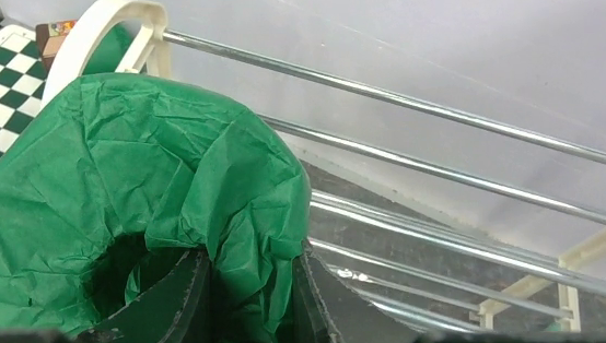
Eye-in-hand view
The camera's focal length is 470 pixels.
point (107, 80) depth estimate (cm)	12.5
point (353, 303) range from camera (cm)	9.2
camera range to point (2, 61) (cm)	75.7
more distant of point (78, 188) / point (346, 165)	point (346, 165)
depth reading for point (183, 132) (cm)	12.6
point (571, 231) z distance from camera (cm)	71.5
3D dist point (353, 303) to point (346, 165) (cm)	68.1
